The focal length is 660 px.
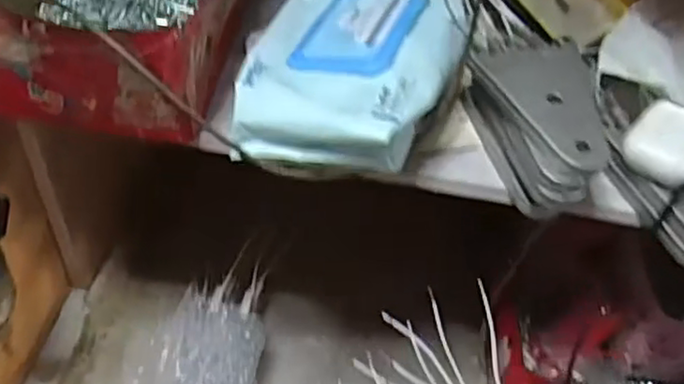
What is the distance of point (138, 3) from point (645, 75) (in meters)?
0.336

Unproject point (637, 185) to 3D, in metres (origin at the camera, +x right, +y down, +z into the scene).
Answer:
(0.175, -0.003, 0.403)

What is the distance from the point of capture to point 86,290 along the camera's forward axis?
0.676 metres

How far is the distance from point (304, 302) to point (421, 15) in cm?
36.2

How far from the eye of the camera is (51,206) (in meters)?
0.581

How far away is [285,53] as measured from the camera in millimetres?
392

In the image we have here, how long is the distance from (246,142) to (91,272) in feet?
1.325

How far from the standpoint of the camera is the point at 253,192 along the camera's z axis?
721mm

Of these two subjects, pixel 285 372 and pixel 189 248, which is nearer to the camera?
pixel 285 372

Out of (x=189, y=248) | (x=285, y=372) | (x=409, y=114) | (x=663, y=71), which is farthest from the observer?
(x=189, y=248)

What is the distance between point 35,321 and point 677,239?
532mm

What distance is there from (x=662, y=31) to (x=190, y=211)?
1.617 feet

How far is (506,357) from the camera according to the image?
1.933 ft

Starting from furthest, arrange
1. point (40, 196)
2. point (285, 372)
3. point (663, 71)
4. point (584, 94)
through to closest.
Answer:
point (285, 372) > point (40, 196) > point (663, 71) > point (584, 94)

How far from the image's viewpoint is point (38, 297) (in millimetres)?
595

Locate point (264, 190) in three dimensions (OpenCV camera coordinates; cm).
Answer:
(-8.4, -0.1, 71.4)

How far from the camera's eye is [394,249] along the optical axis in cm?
67.4

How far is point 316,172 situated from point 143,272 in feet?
1.257

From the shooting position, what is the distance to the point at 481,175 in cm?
42.0

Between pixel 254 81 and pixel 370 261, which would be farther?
pixel 370 261

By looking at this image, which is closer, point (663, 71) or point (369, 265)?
point (663, 71)

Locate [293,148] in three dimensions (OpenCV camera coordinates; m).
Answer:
(-0.027, -0.024, 0.362)

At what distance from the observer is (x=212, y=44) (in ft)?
1.393
